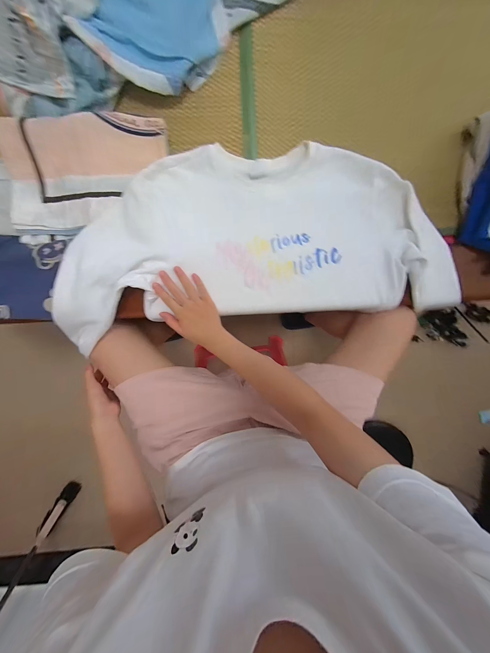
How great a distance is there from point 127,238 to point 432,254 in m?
0.560

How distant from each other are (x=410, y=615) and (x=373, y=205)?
53.9 centimetres

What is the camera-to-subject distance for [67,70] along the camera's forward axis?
375 mm

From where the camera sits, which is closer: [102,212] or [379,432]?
[102,212]

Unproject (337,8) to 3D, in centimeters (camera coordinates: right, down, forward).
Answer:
(16.5, -56.9, 42.5)

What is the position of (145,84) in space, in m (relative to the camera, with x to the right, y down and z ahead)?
(-0.169, -0.411, 0.403)

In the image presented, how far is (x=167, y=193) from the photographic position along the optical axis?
431 millimetres

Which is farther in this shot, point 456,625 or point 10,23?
point 10,23

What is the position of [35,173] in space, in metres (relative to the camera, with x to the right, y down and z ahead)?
(-0.369, -0.270, 0.420)

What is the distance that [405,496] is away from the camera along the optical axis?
0.735 feet

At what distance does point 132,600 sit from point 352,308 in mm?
499

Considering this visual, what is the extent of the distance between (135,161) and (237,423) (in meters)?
0.518

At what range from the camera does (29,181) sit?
42.1cm

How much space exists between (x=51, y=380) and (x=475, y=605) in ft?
7.355

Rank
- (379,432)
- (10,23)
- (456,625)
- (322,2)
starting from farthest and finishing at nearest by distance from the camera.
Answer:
(379,432)
(322,2)
(10,23)
(456,625)

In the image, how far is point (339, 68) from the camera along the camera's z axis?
0.440 meters

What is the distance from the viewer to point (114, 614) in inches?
7.33

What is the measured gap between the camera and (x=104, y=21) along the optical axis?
39.0 centimetres

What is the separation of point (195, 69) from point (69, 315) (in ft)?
1.621

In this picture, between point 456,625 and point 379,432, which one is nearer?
point 456,625

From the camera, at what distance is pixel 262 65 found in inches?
17.16

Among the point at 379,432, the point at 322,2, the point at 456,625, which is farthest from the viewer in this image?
the point at 379,432

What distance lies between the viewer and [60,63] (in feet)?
1.203
